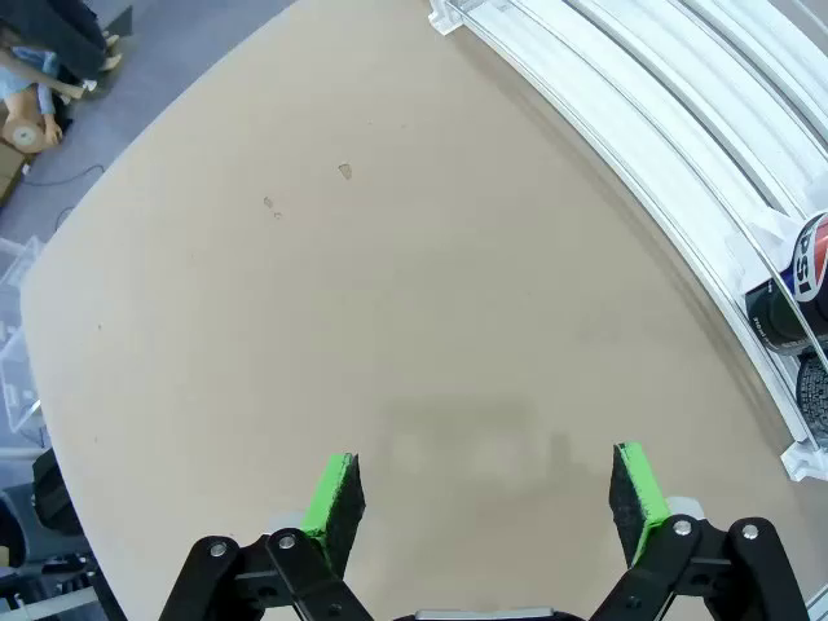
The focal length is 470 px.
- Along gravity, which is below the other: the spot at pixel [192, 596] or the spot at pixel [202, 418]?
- the spot at pixel [202, 418]
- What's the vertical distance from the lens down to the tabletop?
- 25.4 cm
